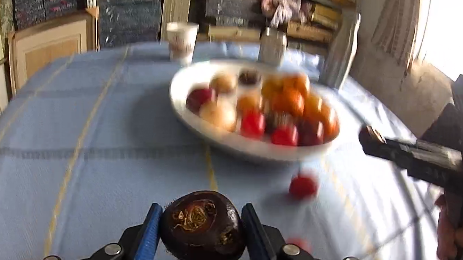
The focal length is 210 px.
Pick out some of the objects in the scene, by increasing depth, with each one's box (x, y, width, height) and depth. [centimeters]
- red fruit: [289, 174, 29, 26]; 19.1 cm
- red fruit: [271, 125, 27, 21]; 22.3 cm
- red fruit: [299, 121, 25, 25]; 22.6 cm
- red fruit: [241, 110, 25, 29]; 24.1 cm
- red fruit: [186, 88, 30, 26]; 26.4 cm
- orange fruit: [303, 92, 20, 30]; 28.1 cm
- orange fruit: [261, 76, 22, 24]; 31.2 cm
- white bowl: [170, 60, 172, 102]; 34.1 cm
- white paper cup: [166, 22, 33, 43]; 40.9 cm
- wicker box: [287, 21, 46, 22]; 108.7 cm

